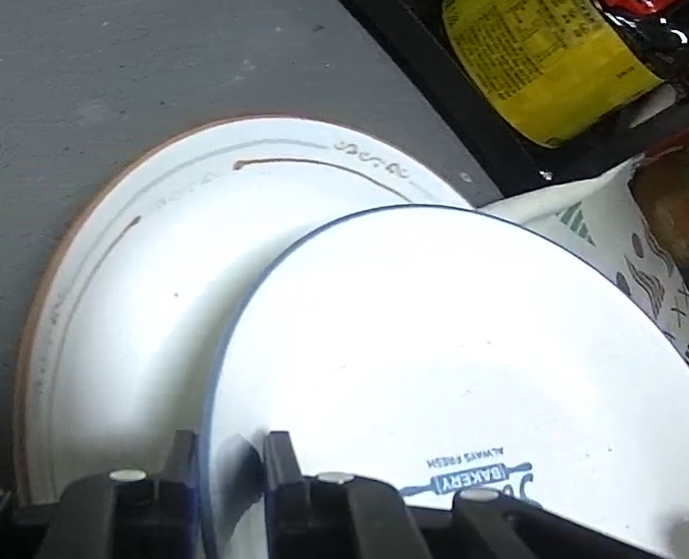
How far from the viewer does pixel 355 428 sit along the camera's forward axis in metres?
0.18

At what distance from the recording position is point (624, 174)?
1.313 feet

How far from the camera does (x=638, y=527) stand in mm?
209

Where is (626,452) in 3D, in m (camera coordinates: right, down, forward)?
(0.105, 0.061, 0.221)

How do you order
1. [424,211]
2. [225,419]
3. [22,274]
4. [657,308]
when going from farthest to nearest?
[657,308] → [424,211] → [22,274] → [225,419]

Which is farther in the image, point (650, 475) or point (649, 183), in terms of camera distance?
point (649, 183)

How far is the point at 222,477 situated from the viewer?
5.44 inches

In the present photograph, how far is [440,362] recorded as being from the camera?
0.689 feet

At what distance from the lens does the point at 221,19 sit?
0.832 feet

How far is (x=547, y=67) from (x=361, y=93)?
0.282 ft

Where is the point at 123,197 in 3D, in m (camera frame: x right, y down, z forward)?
(-0.056, -0.021, 0.161)

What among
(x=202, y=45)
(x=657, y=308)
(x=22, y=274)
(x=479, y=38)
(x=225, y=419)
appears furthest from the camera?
(x=657, y=308)

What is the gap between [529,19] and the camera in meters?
0.27

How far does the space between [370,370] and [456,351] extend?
1.39 inches

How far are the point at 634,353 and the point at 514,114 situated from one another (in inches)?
5.14

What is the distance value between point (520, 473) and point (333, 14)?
22.1cm

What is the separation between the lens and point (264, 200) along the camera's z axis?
196mm

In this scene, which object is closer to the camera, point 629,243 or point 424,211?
point 424,211

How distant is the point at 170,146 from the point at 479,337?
0.12 m

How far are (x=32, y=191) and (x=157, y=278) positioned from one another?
5.2 cm

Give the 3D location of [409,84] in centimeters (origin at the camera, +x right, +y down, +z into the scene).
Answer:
(3.4, -9.6, 31.7)

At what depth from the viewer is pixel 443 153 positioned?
31.3 cm

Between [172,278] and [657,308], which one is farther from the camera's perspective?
[657,308]
